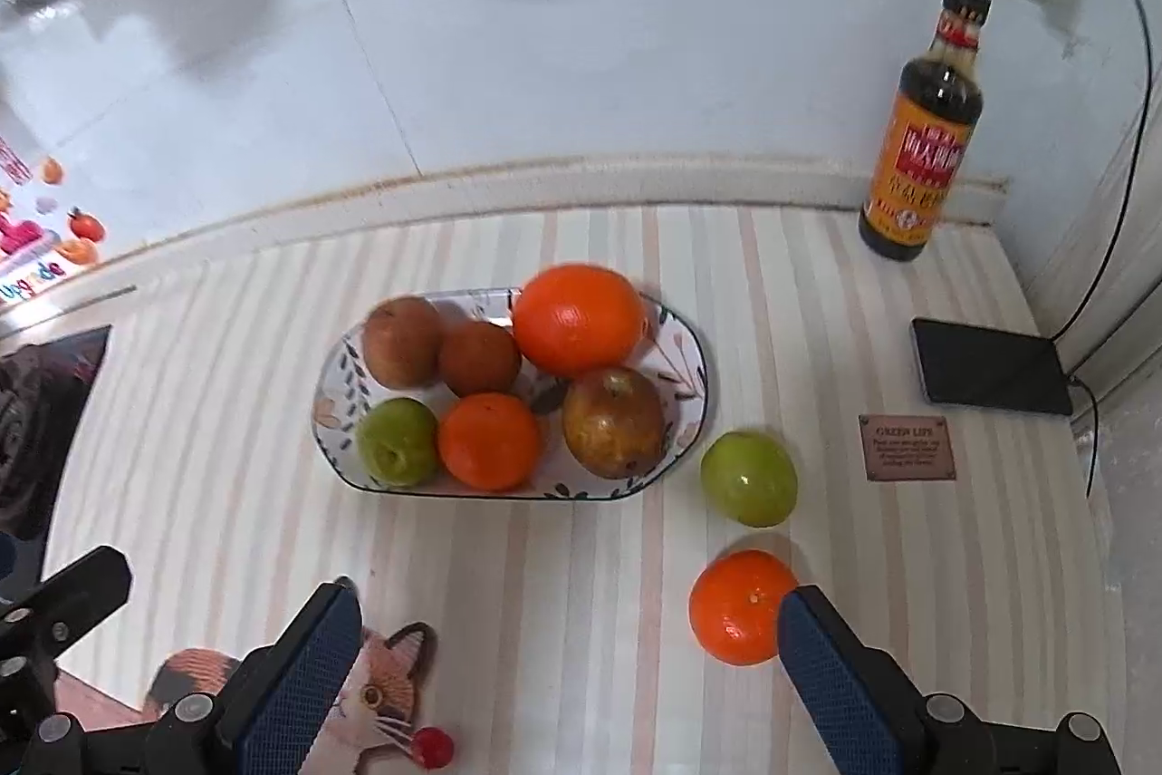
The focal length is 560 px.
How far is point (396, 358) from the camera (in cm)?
35.7
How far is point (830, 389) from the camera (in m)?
0.366
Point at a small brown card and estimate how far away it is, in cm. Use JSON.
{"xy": [906, 447], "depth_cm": 34.1}
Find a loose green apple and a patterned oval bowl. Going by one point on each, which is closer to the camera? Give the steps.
Loose green apple: at (749, 479), depth ≈ 30.4 cm
Patterned oval bowl: at (693, 388), depth ≈ 35.4 cm
Compare the depths: 30.4 < 35.4
Closer to the camera: loose green apple
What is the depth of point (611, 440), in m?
0.309
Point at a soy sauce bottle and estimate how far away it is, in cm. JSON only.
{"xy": [924, 139], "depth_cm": 29.0}
